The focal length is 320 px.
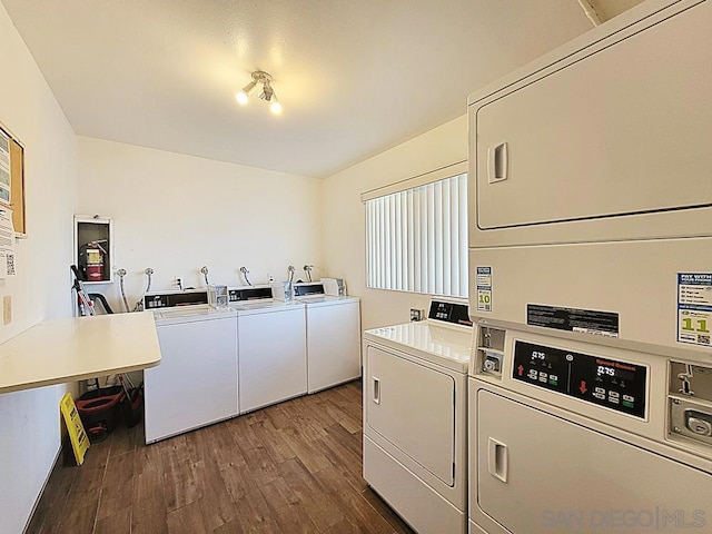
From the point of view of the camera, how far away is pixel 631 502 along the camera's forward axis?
0.89 m

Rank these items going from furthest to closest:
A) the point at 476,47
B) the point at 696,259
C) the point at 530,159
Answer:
1. the point at 476,47
2. the point at 530,159
3. the point at 696,259

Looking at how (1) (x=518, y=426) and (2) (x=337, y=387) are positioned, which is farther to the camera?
(2) (x=337, y=387)

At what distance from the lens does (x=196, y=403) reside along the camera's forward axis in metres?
2.58

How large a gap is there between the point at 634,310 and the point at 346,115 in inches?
83.5

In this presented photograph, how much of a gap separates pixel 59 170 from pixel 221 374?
190 cm

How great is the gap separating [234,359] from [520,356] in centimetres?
234

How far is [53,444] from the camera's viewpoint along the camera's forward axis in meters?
2.08

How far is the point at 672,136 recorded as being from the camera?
0.82 m

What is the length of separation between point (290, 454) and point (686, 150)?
256 cm

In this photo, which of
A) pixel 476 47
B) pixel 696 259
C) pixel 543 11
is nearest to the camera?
pixel 696 259

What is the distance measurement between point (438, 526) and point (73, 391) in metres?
2.97

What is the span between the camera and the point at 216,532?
1635 millimetres

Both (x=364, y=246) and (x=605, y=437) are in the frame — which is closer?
(x=605, y=437)

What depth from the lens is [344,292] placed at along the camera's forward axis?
12.4 ft

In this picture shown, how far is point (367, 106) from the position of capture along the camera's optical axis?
7.34 feet

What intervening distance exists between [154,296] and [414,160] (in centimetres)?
261

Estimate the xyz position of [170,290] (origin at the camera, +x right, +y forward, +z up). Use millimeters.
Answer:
(-1759, 3033, -227)

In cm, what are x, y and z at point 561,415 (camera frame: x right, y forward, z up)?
(67, 104, -48)

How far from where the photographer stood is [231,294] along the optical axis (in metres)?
3.30

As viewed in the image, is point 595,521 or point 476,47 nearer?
point 595,521

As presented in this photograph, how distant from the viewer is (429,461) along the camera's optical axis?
4.99ft

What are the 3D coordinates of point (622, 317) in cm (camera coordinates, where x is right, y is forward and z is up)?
(76, 91, -14)
